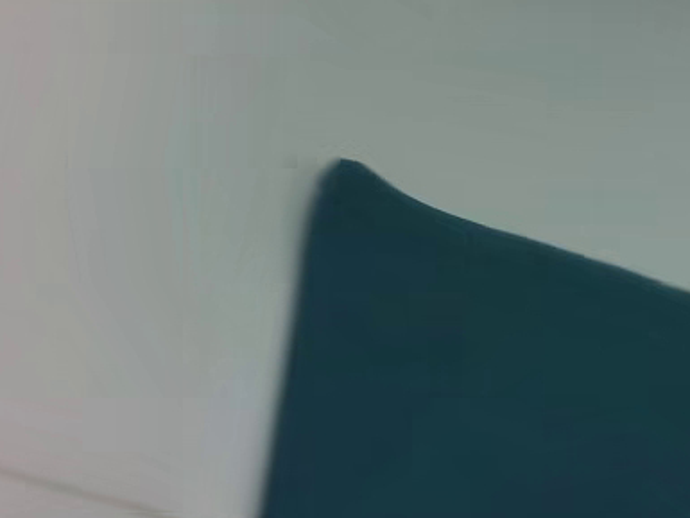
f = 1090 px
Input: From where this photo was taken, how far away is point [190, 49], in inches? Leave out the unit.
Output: 18.4
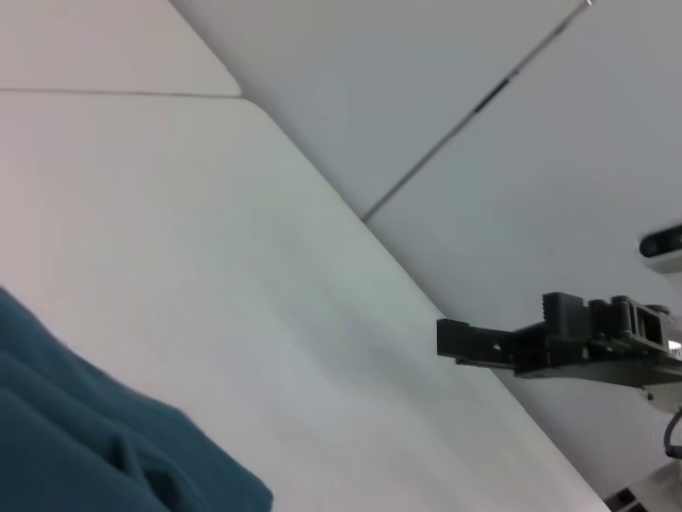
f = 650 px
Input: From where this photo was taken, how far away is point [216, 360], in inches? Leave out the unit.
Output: 15.1
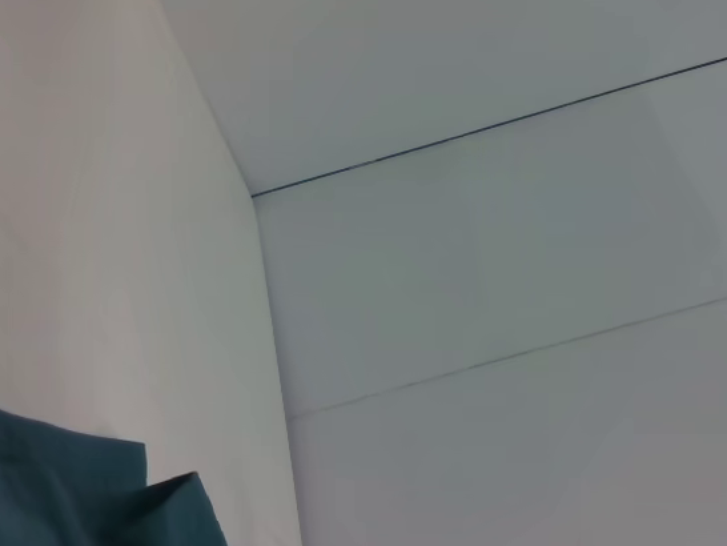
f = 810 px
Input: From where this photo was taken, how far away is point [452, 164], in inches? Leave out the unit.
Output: 47.3
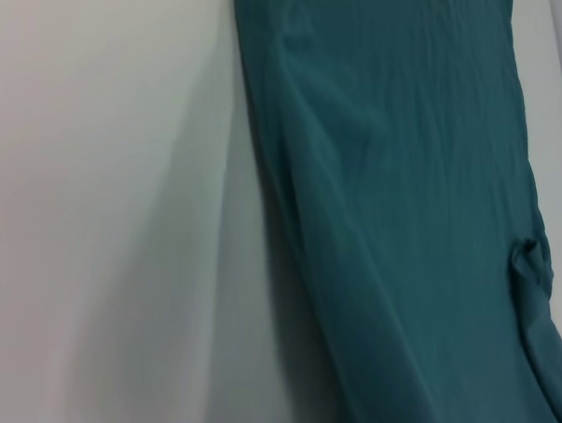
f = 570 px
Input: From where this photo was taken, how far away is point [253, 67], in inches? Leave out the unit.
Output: 10.6
